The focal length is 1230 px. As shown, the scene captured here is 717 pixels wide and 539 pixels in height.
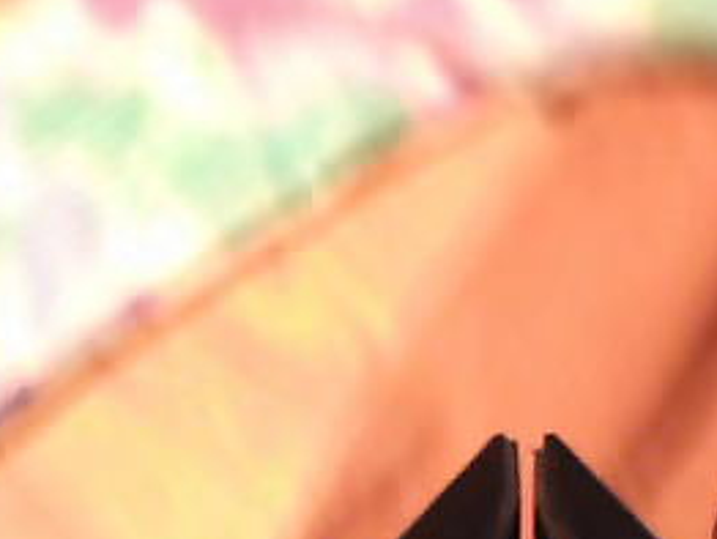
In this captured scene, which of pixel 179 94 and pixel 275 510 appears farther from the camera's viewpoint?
pixel 179 94

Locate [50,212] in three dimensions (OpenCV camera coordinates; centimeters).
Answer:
(-6.0, -1.2, 25.5)

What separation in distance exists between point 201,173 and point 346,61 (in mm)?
35

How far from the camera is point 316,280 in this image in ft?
0.721

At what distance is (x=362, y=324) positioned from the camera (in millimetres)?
212

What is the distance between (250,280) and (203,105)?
1.67 inches

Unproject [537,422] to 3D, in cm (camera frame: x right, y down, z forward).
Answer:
(2.9, 2.5, 19.7)

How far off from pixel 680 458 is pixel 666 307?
24mm

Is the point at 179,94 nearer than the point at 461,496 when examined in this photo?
No

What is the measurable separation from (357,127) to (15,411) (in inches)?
3.27

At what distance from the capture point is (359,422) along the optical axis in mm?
208

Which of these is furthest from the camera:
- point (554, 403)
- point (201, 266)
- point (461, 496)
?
point (201, 266)

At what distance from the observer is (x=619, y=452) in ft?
0.630

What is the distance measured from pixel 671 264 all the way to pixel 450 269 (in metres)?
0.038

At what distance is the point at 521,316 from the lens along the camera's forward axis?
0.204 meters

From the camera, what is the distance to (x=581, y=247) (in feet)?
0.669

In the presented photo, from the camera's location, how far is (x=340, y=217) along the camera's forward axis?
8.82 inches

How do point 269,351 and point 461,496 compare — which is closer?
point 461,496

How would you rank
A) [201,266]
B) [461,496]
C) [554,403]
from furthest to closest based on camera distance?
[201,266] → [554,403] → [461,496]

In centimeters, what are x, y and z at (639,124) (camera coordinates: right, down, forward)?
(4.8, -2.5, 20.7)

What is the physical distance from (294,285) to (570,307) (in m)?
0.050

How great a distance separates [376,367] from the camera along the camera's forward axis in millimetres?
209

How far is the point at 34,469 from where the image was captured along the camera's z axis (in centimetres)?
23.4
